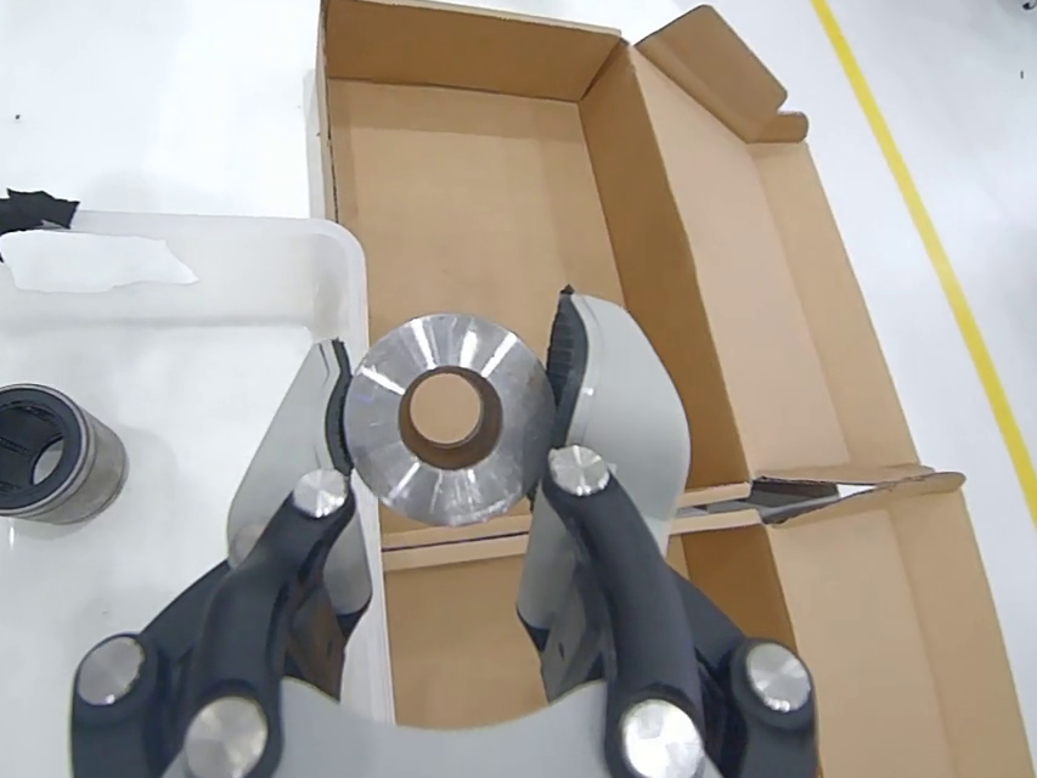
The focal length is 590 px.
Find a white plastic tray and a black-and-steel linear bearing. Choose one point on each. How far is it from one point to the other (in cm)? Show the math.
White plastic tray: pixel (113, 243), depth ≈ 24.7 cm
Black-and-steel linear bearing: pixel (35, 456), depth ≈ 25.9 cm
Difference across the image ≈ 10.4 cm
Depth difference = 25.9 − 24.7 = 1.2 cm
Distance = √(difference across the image² + depth difference²) = √(10.4² + 1.2²) = 10.5 cm
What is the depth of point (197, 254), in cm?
26.5
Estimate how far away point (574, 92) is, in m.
0.45
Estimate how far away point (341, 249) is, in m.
0.26
